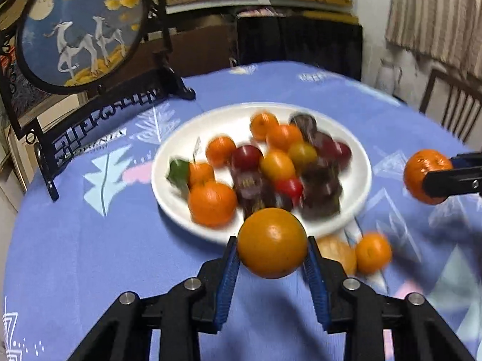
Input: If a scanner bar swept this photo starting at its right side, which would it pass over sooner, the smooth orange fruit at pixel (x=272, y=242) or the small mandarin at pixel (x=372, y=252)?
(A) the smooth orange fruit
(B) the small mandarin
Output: B
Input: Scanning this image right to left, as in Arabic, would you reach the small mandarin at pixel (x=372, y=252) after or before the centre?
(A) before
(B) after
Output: A
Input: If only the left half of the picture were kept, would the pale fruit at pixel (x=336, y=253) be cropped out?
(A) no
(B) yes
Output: B
